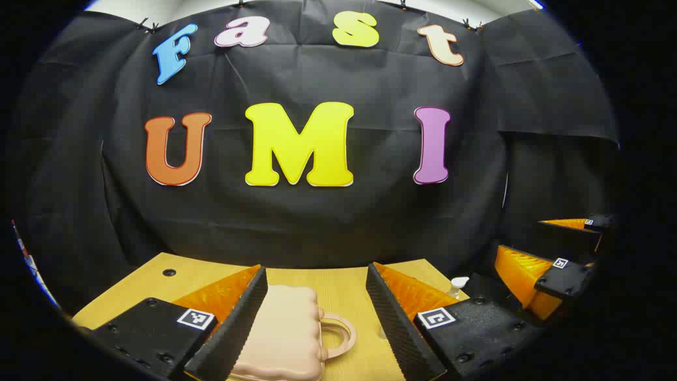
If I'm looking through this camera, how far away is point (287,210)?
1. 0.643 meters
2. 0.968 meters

1.

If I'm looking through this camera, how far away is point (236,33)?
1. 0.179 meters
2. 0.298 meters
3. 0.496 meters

3.

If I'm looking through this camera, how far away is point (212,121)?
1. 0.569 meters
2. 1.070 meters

1.

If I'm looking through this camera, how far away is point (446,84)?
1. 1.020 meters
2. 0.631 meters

2.

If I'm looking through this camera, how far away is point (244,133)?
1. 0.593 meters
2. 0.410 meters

1.

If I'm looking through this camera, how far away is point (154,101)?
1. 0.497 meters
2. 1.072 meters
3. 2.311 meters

1.

